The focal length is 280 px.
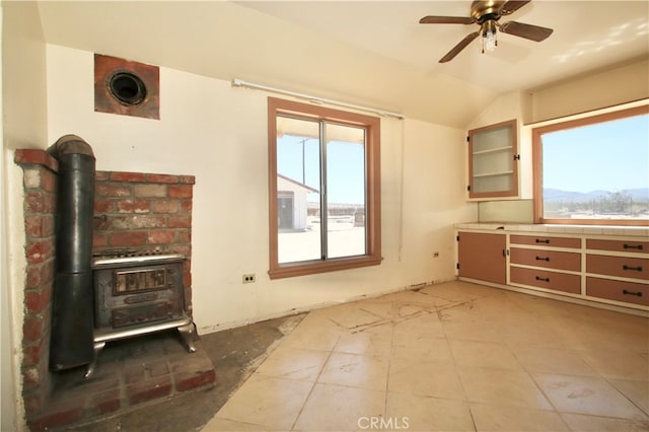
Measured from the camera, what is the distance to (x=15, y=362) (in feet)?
3.87

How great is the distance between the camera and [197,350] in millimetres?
1824

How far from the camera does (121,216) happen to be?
6.37ft

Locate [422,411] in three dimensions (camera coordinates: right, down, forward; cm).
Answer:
(50, 99, 141)

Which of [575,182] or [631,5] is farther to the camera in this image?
[575,182]

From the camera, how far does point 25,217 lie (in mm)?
1207

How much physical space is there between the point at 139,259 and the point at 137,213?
45cm

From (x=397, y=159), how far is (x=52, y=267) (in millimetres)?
3258

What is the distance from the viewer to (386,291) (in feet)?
11.3

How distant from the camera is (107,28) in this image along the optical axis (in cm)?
187

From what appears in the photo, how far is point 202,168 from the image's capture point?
2.31 metres

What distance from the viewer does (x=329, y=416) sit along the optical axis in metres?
1.38

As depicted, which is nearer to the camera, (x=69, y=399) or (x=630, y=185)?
(x=69, y=399)

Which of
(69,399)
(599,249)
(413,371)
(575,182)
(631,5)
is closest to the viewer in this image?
(69,399)

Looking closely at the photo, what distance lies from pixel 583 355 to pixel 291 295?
7.49ft

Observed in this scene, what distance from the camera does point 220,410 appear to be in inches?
56.2

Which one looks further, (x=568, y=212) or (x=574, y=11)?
(x=568, y=212)

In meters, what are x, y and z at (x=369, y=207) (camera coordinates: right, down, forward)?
(0.54, -0.10, 3.36)

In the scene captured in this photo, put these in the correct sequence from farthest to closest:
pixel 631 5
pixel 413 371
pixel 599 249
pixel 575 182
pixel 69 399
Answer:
pixel 575 182
pixel 599 249
pixel 631 5
pixel 413 371
pixel 69 399

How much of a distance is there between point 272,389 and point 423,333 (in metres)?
1.34

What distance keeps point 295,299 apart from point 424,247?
1955mm

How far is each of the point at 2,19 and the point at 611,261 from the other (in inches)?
182

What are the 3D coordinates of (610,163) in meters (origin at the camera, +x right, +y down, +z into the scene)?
(3.23, -0.59, 3.14)
